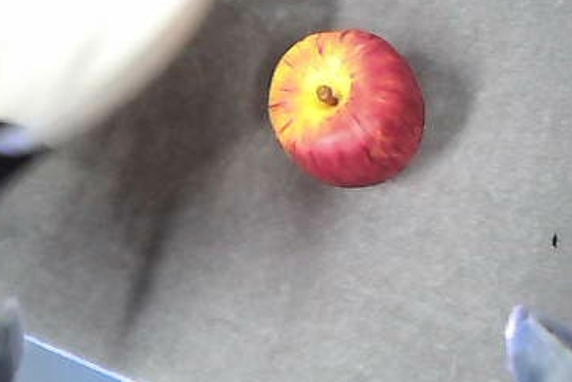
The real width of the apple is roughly 68 mm.
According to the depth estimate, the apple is 301 mm from the camera.
